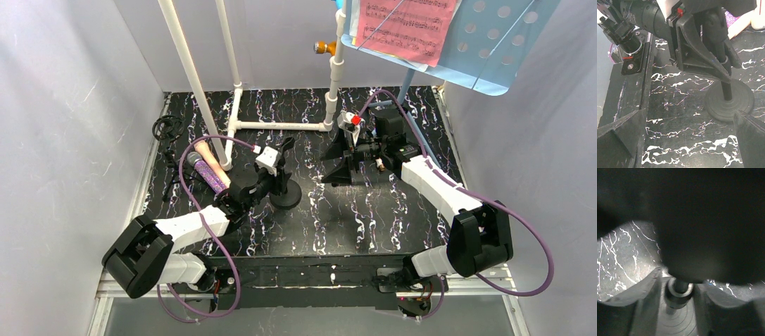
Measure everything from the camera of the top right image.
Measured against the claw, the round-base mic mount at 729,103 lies right.
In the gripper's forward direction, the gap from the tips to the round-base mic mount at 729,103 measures 5.2 inches.
